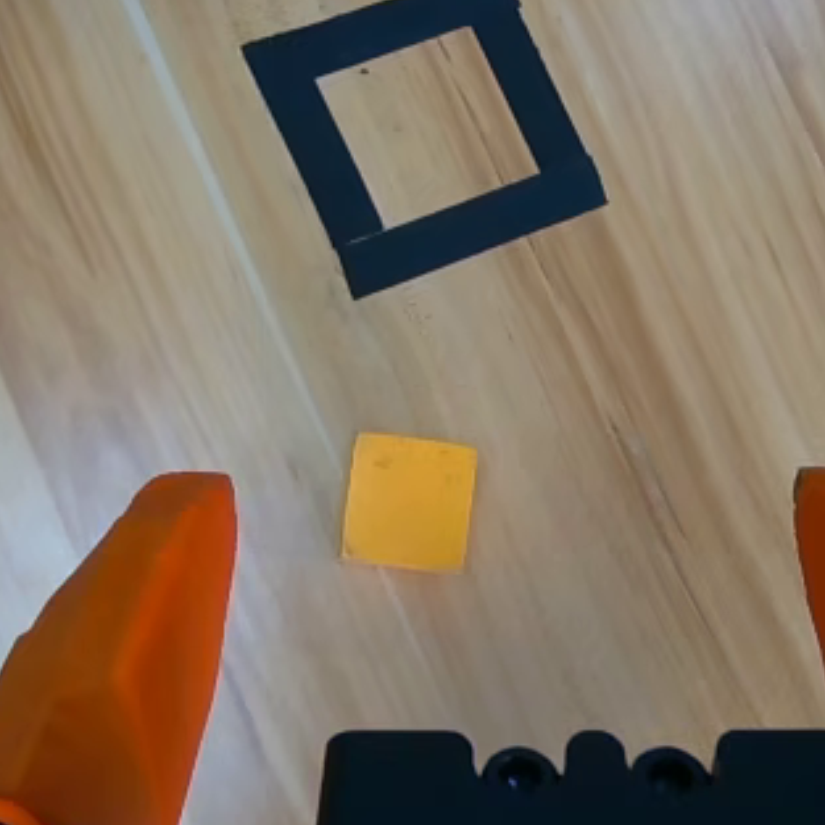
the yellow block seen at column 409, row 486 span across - 3.8 cm.
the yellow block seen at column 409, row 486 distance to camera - 32.4 cm.
